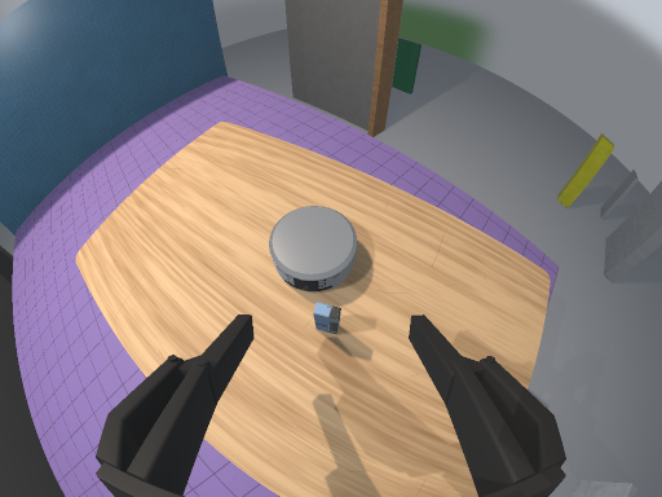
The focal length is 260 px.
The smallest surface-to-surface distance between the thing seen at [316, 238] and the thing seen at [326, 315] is 3cm.
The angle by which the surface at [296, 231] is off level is 0 deg.
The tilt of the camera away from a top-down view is 31 deg.
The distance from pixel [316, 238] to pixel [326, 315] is 8cm.
